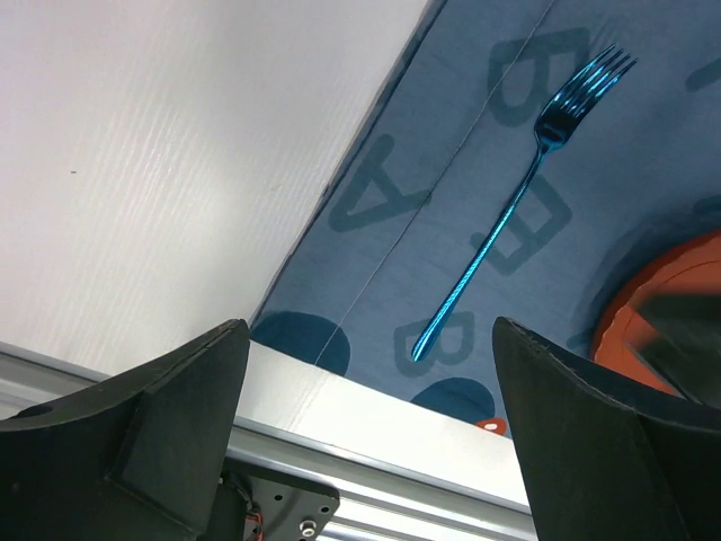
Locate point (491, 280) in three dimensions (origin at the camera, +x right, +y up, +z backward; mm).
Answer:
(81, -6, -286)

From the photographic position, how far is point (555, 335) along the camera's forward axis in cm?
31.2

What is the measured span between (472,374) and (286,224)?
0.564 feet

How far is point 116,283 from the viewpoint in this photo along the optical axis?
0.25 m

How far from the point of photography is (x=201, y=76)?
214 mm

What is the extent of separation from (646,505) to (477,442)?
306 millimetres

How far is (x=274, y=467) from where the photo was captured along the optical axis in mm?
335

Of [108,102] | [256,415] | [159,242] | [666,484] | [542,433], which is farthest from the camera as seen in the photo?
[256,415]

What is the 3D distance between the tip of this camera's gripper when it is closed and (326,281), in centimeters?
12.3

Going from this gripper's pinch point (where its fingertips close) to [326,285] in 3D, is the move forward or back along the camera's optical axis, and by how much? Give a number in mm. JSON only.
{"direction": "forward", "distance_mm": 121}

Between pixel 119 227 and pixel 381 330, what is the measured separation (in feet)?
0.55

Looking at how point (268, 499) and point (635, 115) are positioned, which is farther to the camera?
point (268, 499)

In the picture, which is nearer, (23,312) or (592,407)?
(592,407)

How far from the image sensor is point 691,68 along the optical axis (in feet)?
0.79

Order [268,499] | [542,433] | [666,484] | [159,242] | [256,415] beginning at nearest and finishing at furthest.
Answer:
1. [666,484]
2. [542,433]
3. [159,242]
4. [256,415]
5. [268,499]

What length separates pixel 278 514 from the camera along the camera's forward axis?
0.35m

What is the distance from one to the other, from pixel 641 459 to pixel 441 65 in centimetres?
20.7

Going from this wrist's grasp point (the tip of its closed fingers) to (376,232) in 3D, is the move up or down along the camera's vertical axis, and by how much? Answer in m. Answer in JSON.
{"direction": "up", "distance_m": 0.042}

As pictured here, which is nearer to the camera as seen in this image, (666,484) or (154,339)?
(666,484)

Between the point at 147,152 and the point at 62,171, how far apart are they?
44 mm

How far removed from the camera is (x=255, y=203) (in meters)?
0.24

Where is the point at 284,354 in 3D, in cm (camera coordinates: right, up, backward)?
(-5.4, -5.5, -28.8)

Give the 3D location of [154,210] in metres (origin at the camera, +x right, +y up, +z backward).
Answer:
(-0.115, 0.033, -0.238)

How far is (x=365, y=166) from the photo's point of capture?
0.24m

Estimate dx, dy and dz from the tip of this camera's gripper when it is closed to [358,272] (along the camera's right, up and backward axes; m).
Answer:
(-0.006, 0.019, -0.120)

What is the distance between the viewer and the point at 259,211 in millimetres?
247

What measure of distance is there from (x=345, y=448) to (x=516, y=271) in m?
0.18
